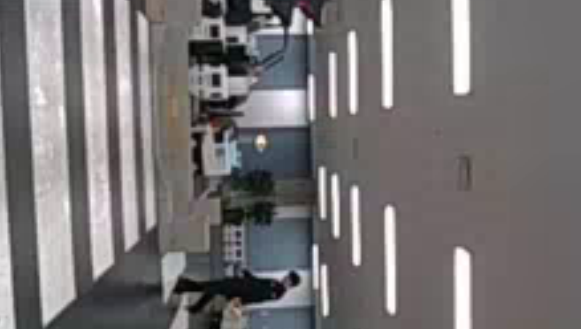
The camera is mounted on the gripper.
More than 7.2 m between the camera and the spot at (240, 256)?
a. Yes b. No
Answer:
a
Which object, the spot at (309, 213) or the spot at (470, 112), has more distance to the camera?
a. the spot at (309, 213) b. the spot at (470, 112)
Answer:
a
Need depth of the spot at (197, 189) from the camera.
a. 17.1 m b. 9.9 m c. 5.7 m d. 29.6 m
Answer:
b
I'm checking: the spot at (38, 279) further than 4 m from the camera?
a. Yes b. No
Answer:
b
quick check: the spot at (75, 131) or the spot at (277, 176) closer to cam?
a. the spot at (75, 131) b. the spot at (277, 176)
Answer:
a
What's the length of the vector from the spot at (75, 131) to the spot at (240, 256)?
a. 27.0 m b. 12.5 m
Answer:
b
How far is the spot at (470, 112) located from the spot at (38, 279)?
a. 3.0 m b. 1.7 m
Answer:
a
